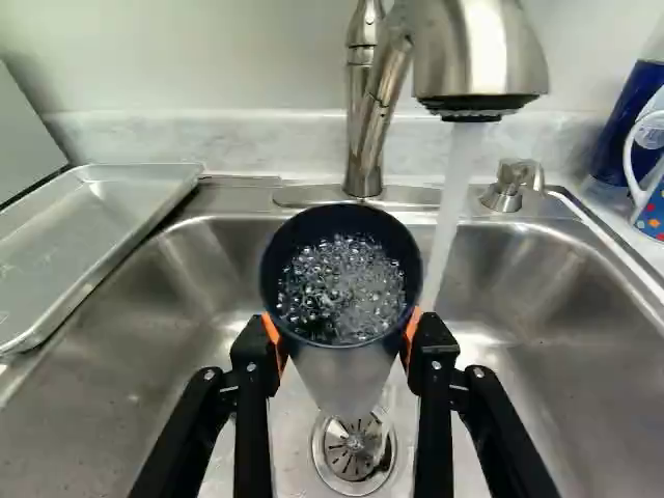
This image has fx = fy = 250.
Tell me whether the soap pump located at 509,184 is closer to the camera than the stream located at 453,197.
No
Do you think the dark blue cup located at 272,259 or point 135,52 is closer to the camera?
The dark blue cup located at 272,259
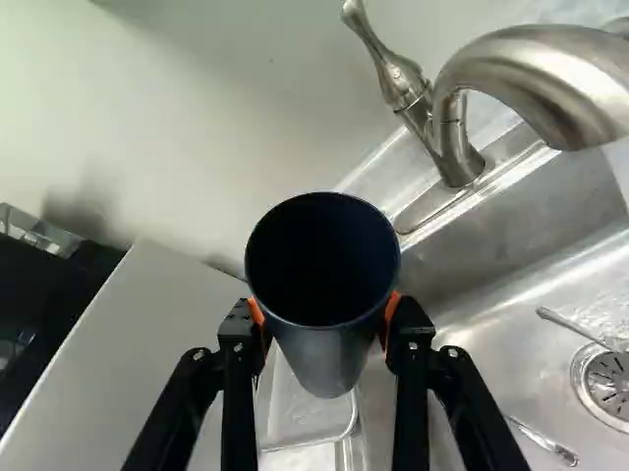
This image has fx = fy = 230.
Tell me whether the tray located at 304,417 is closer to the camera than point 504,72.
No
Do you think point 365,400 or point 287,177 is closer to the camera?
Point 365,400
